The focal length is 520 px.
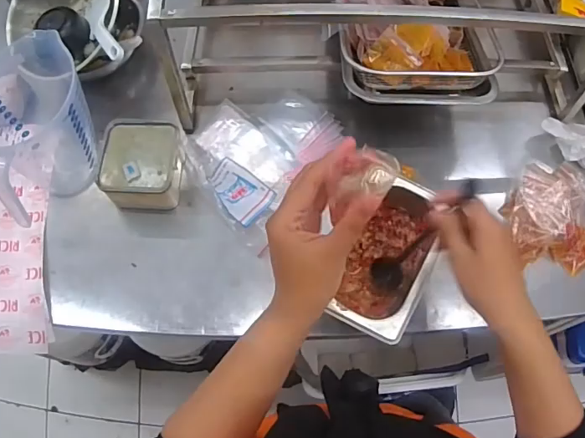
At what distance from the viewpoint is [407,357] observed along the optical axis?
1.213 metres

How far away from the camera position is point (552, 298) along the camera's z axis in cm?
65.4

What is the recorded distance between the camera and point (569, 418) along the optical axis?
0.392m

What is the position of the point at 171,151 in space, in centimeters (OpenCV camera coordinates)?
(-15.2, -8.2, 63.0)

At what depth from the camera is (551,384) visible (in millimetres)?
393

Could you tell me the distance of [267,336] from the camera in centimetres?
40.2

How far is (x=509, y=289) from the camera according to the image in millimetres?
413

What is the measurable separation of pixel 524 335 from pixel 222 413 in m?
0.262

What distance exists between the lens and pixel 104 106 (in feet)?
2.556

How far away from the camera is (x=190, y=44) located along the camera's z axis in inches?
27.48

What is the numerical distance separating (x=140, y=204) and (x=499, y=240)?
442 mm

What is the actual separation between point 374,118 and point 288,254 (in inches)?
18.28

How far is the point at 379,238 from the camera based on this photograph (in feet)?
1.991

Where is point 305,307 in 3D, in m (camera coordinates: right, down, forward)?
(0.010, 0.068, 0.393)

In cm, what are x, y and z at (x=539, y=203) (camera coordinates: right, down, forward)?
(32.2, -1.4, 62.2)
